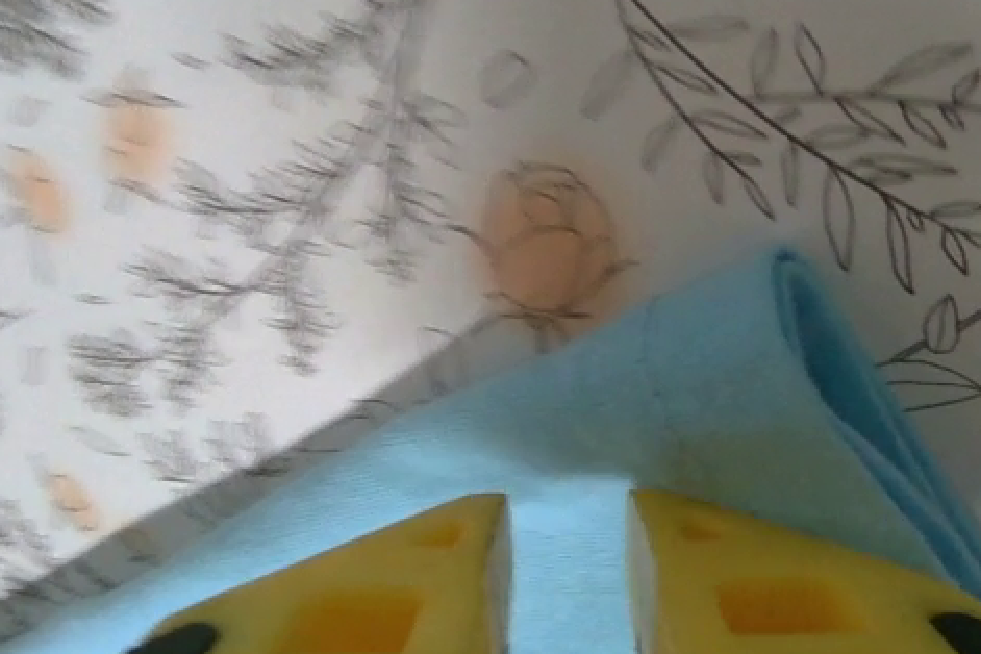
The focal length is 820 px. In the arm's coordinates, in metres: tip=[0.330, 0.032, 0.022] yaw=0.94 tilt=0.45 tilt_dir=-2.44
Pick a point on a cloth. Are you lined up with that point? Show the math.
Cloth: at (732, 394)
Going straight down, the gripper lands at: (599, 482)
Offset right in the image: about 0.016 m
Offset up in the image: about 0.018 m
Image right, in the arm's axes = (cos(yaw), sin(yaw)) = (cos(0.94), sin(0.94)) = (0.590, 0.808)
Image up, in the arm's axes = (-sin(yaw), cos(yaw)) = (-0.808, 0.590)
Move = offset right * image right + offset up * image up = 0.016 * (0.590, 0.808) + 0.018 * (-0.808, 0.590) = (-0.005, 0.024) m
Target = tip + move = (0.330, 0.032) + (-0.005, 0.024) = (0.325, 0.056) m
Distance to move = sqrt((-0.005)^2 + 0.024^2) = 0.025 m
Lined up (within 0.02 m)? 0.025 >= 0.02, so no
